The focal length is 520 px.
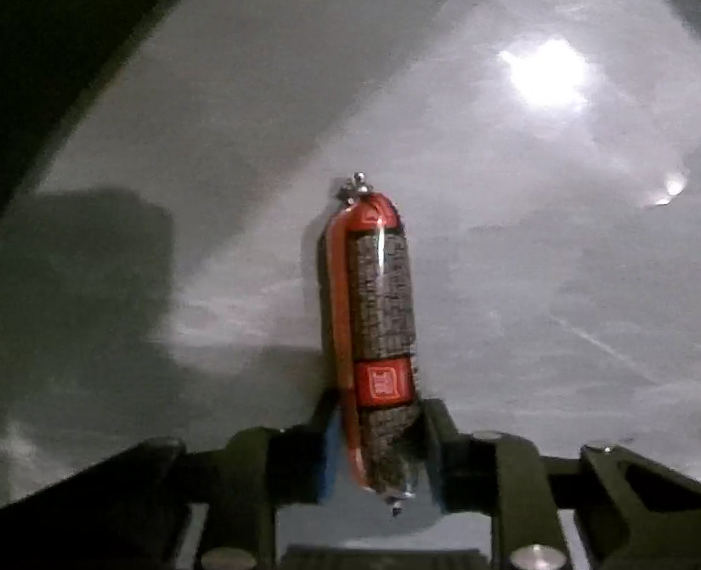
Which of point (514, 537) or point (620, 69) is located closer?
point (514, 537)

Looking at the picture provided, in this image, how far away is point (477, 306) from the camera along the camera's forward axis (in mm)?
128

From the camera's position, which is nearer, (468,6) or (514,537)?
(514,537)

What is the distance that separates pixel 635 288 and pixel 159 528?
0.122m

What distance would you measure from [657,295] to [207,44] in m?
0.134

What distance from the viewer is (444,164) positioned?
12.4 cm

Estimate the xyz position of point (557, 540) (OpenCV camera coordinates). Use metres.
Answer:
(0.026, 0.033, 0.059)

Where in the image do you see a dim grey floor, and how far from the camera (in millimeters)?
(640,288), 124 millimeters

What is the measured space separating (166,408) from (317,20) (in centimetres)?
10.7

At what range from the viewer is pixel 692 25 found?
0.113 meters

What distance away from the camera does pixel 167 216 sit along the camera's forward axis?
0.417 ft

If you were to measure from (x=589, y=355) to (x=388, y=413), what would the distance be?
5.5cm

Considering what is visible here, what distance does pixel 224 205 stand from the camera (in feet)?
0.416

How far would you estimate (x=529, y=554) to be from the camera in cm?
5.7

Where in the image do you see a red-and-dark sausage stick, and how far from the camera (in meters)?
[379,295], 0.118 meters

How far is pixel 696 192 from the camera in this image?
11.9 cm

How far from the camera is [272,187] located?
0.126 metres

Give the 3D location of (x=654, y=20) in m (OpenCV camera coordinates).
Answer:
(0.082, -0.073, 0.114)
